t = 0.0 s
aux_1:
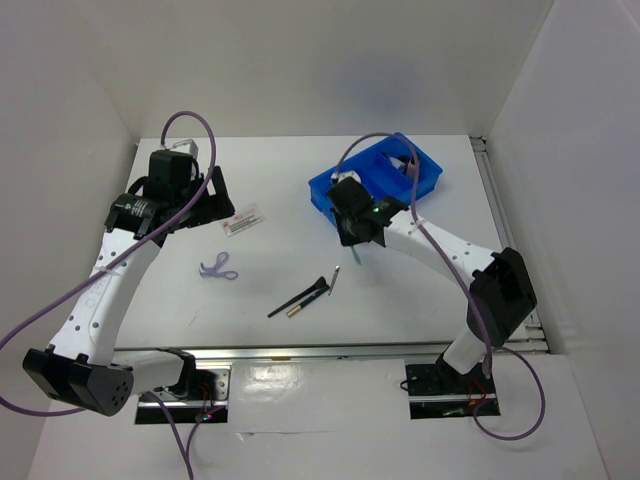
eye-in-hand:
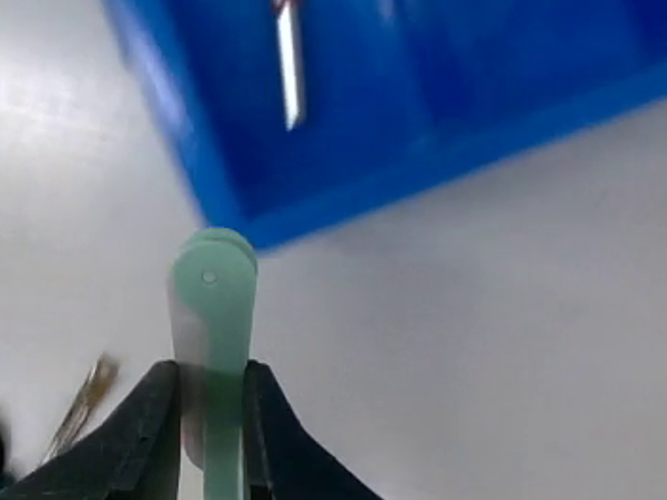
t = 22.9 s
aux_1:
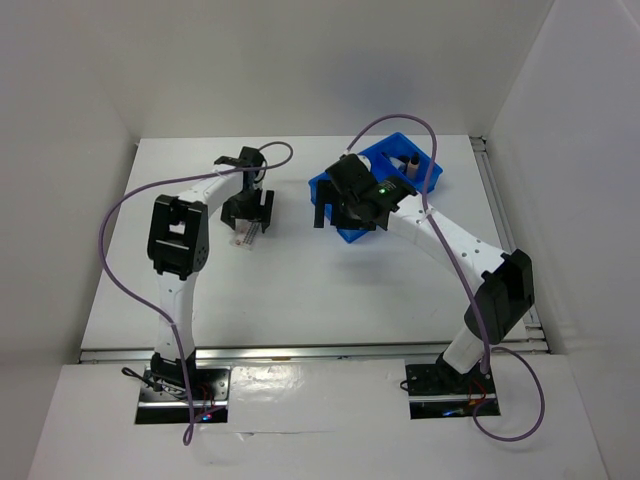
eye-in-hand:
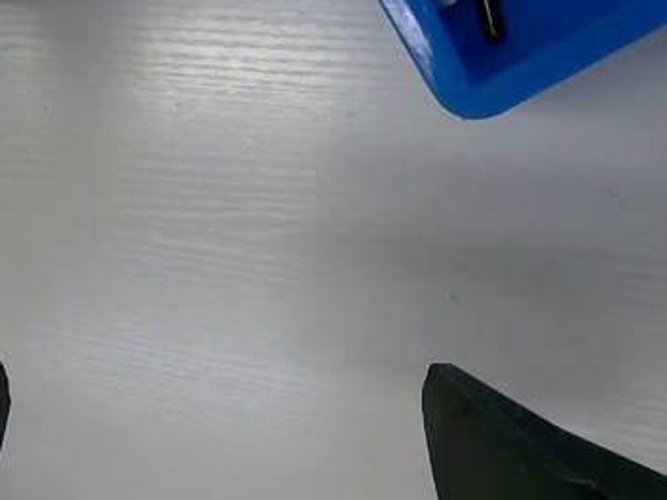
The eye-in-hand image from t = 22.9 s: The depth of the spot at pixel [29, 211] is 0.335 meters.
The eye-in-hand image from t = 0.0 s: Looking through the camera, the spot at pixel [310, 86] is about 0.284 meters away.
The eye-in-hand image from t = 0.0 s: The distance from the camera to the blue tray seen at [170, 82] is 0.202 meters.
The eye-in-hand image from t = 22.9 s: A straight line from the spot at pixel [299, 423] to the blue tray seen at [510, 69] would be 0.190 meters long.
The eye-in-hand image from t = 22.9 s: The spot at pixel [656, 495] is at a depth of 0.087 meters.
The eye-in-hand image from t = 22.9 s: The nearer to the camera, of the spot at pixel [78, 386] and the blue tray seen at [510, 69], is the blue tray seen at [510, 69].
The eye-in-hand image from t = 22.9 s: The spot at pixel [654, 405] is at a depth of 0.320 meters.
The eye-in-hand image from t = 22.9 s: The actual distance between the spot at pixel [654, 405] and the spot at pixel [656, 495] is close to 0.254 meters.
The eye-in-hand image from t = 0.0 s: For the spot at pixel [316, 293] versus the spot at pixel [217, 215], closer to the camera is the spot at pixel [217, 215].
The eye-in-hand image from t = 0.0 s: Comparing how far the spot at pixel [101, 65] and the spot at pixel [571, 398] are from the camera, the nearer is the spot at pixel [101, 65].
